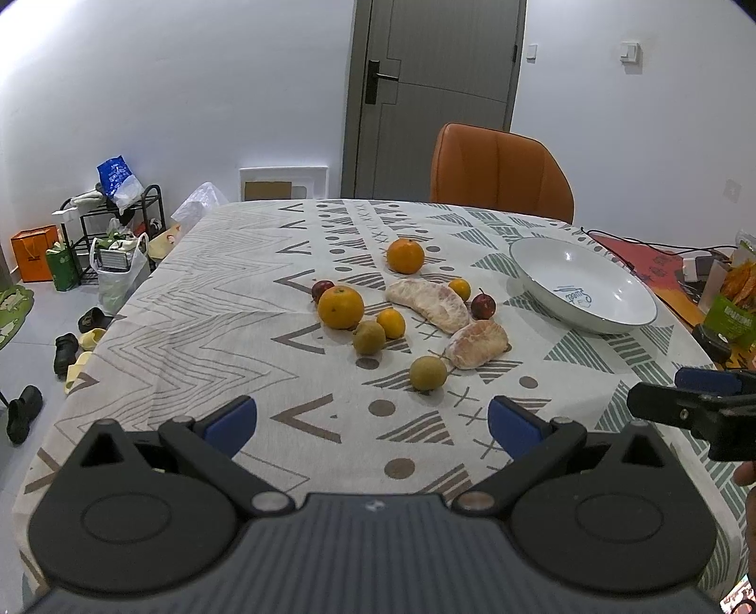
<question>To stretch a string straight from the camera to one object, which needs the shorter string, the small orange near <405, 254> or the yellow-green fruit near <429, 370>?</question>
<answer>the yellow-green fruit</answer>
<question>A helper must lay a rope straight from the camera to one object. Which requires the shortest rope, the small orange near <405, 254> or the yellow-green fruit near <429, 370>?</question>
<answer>the yellow-green fruit</answer>
